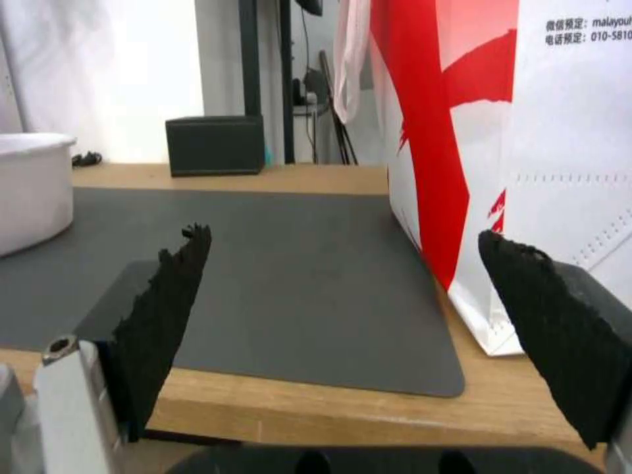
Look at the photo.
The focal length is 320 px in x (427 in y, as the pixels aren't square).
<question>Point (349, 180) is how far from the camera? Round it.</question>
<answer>Roughly 0.67m from the viewpoint.</answer>
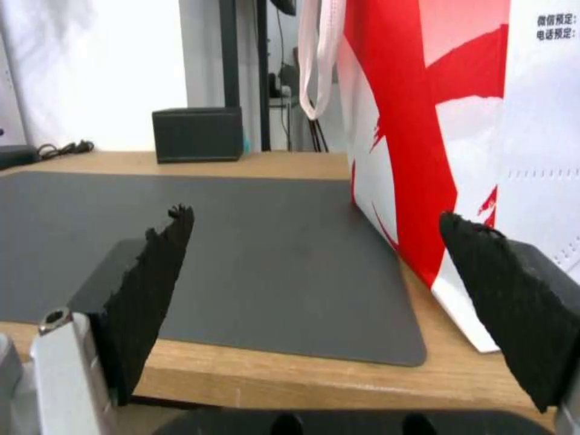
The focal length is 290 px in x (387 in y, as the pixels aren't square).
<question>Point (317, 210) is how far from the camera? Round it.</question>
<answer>Roughly 0.44m from the viewpoint.</answer>
